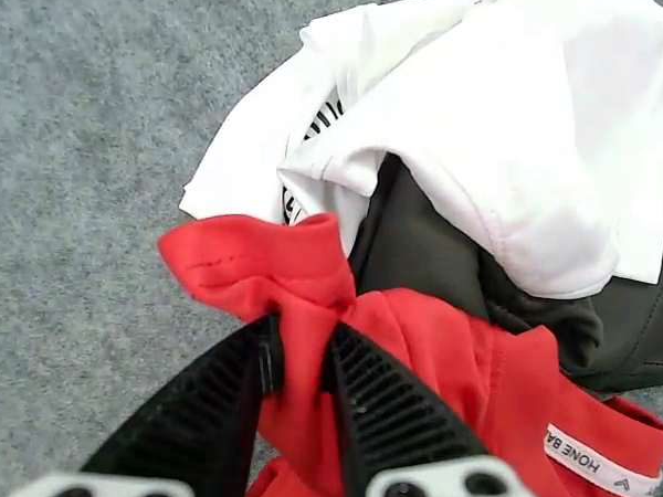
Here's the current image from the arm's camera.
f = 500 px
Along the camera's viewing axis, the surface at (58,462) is nine inches out.
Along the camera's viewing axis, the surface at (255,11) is ten inches out.
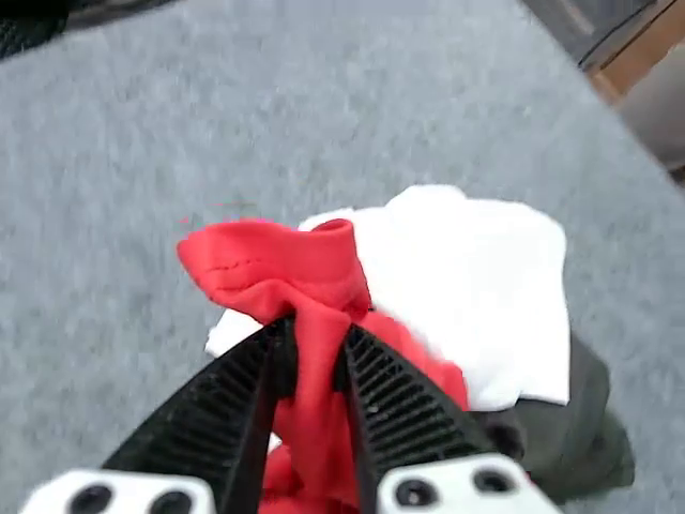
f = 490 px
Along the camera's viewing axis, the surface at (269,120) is fourteen inches out.
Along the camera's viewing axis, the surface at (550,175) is fourteen inches out.
